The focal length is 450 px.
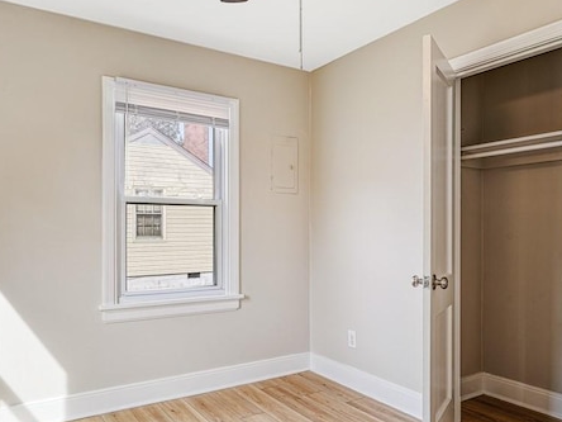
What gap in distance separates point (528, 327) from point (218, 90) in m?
2.73

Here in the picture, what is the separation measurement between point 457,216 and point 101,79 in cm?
238

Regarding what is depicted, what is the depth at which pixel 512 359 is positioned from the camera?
3215 millimetres

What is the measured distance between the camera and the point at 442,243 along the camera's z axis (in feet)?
8.28

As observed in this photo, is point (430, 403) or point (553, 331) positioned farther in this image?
point (553, 331)

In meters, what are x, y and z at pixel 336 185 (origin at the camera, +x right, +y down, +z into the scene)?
(0.43, -0.20, 3.58)

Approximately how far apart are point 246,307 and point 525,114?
2395mm

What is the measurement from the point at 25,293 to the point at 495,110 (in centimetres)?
338

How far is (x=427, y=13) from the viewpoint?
287 cm

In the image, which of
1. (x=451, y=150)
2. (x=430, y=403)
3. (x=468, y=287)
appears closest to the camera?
(x=430, y=403)

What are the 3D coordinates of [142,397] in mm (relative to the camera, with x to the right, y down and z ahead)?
(-930, 1246, 2910)

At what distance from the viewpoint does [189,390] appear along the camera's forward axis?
10.2ft

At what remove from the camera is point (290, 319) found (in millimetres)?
3684

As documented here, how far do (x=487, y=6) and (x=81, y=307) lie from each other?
2966 mm

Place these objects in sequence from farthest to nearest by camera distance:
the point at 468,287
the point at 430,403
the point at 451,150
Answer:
1. the point at 468,287
2. the point at 451,150
3. the point at 430,403

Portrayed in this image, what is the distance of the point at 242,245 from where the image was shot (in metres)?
3.43

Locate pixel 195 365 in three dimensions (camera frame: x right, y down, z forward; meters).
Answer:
(-0.62, 1.11, 3.17)

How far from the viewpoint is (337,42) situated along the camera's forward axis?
3.26 m

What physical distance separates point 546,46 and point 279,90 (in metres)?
1.88

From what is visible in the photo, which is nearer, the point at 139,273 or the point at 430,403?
the point at 430,403

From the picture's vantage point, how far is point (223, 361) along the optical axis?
130 inches

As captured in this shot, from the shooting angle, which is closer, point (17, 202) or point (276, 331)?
point (17, 202)

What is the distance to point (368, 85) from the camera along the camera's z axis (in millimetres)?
3303
